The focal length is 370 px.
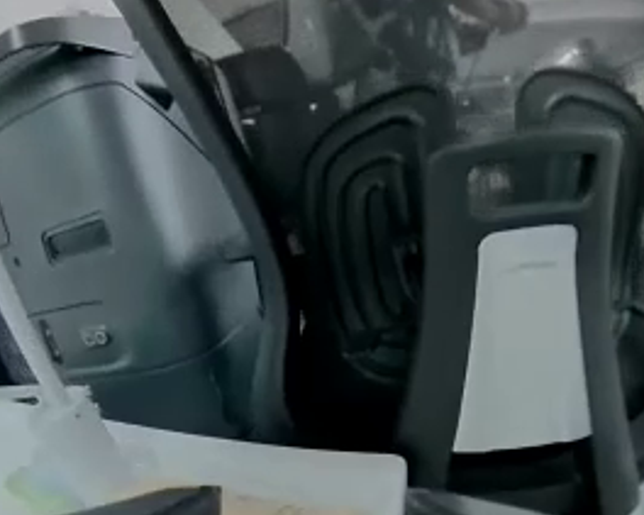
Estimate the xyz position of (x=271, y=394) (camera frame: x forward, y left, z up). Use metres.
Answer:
(0.331, 0.047, -0.130)

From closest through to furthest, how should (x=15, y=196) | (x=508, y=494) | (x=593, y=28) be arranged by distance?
(x=593, y=28)
(x=508, y=494)
(x=15, y=196)

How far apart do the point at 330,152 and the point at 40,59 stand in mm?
500

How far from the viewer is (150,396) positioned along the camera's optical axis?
0.56 m

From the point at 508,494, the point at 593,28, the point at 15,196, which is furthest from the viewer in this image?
the point at 15,196

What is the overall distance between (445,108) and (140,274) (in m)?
0.47

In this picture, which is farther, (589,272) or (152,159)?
(152,159)

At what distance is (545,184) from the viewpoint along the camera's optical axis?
19.3cm

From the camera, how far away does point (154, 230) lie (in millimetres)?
534

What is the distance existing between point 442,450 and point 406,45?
28.6cm

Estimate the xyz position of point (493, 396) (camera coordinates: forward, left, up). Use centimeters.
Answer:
(22.9, -12.0, -9.3)

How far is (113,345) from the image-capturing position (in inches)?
21.37

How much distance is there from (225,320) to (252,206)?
38.5 centimetres

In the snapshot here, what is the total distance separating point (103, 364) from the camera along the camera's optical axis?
554mm

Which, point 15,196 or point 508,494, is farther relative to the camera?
point 15,196

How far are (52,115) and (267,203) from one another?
43.4cm

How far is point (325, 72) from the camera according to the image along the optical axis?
251mm

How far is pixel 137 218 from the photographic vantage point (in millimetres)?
519

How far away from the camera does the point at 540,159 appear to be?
188 millimetres

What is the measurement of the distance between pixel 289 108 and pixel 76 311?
0.50 meters

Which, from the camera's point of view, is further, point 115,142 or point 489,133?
point 115,142

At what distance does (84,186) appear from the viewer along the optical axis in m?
0.49

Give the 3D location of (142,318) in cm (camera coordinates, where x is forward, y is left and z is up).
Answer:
(53.4, 28.2, -9.1)
